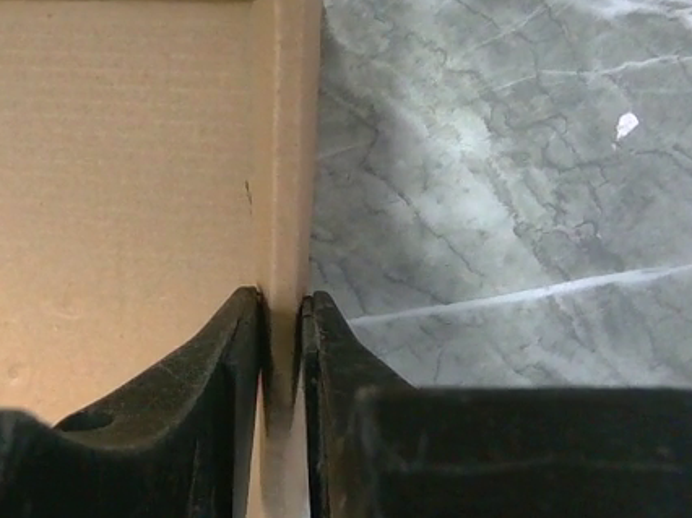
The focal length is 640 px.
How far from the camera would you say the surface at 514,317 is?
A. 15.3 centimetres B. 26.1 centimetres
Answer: A
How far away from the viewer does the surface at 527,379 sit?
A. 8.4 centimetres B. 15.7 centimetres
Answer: B
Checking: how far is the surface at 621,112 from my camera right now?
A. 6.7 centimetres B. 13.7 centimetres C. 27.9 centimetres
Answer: B
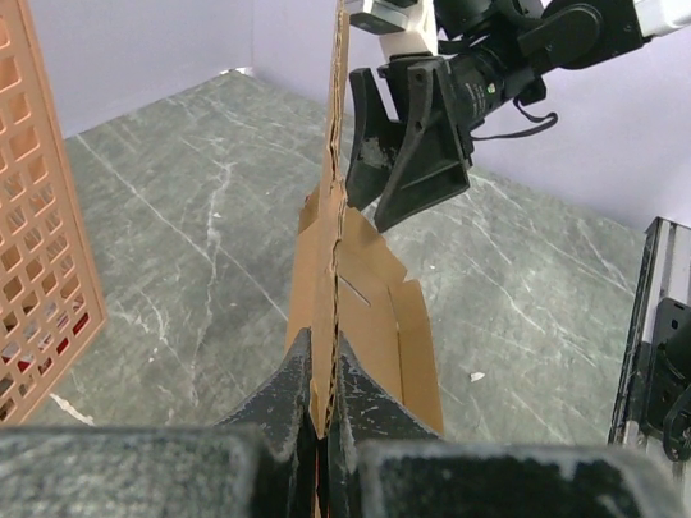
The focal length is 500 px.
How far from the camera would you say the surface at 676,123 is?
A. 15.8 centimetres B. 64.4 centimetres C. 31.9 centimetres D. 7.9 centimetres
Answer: B
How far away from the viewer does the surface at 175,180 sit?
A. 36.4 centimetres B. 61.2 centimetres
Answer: B
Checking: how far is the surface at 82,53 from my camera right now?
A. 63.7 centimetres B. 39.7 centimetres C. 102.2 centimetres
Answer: A
